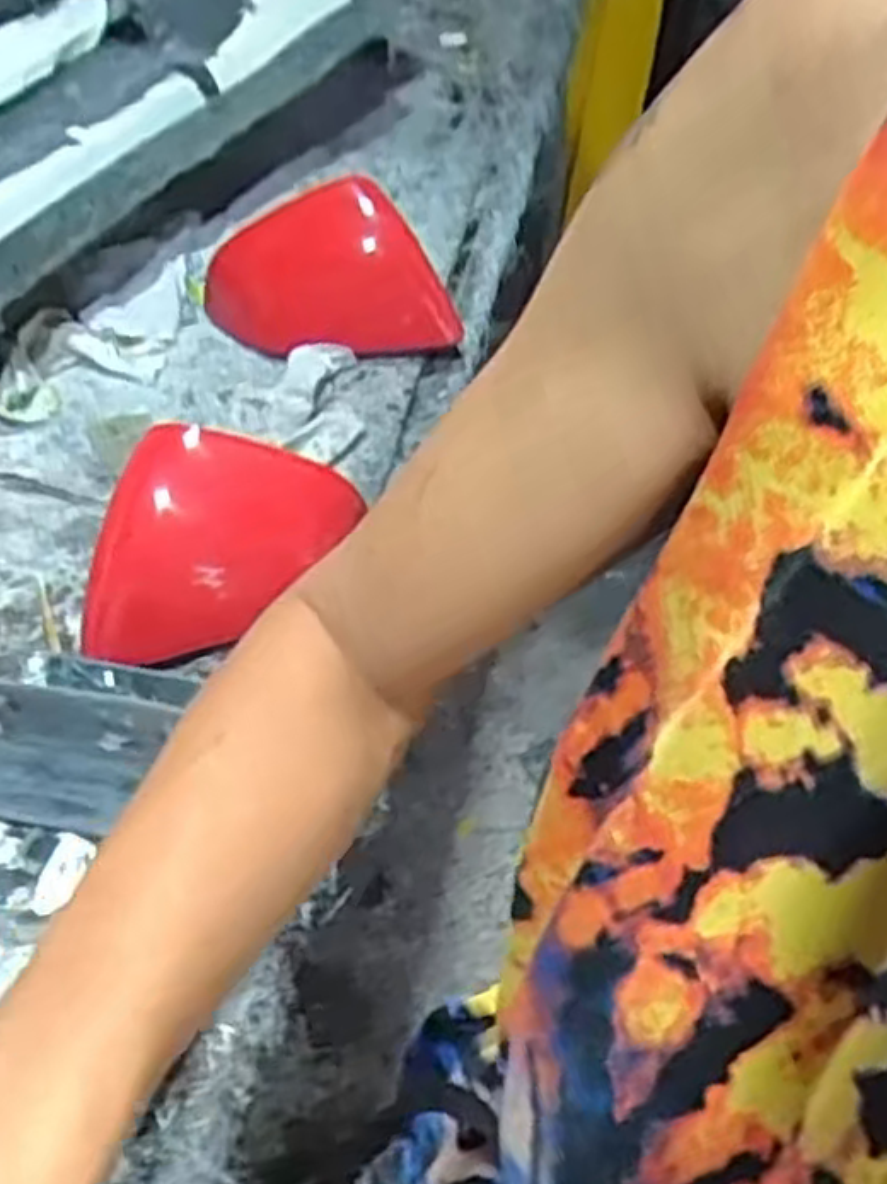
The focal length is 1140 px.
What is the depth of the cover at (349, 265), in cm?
112.4
